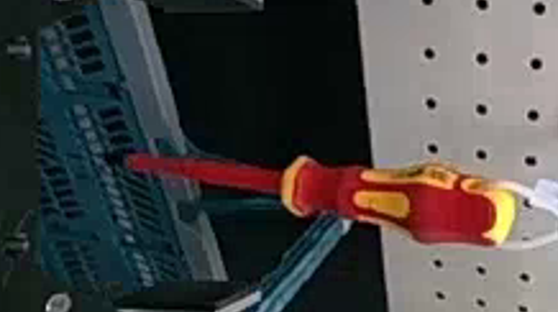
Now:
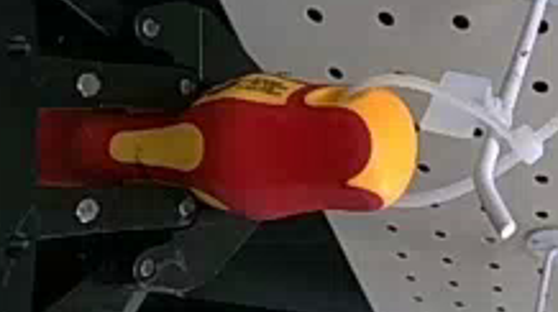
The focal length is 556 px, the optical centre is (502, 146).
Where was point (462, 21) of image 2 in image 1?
[531, 160]
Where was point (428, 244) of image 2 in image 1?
out of view
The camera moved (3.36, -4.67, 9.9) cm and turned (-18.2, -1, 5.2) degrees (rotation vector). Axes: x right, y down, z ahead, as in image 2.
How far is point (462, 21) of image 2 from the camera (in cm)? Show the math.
In image 1: (531, 160)
Lens distortion: small
Corrected for the turn = (531, 160) rotated by (18.2, 1, -5.2) degrees = (535, -25)
Disparity in x = 535 − 462 = 73 px
Pixels from centre = 535 − 502 = 33 px
Depth = (focal length × move right − pixels from centre × move ahead) ÷ disparity = (556 × 3.36 − 33 × 9.9) ÷ 73 = (1868.16 − 326.7) ÷ 73 = 1541.46 ÷ 73 = 21.1 cm
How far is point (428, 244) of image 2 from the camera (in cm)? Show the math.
In image 1: out of view, so can't triangulate
Depth ≈ 32.8 cm
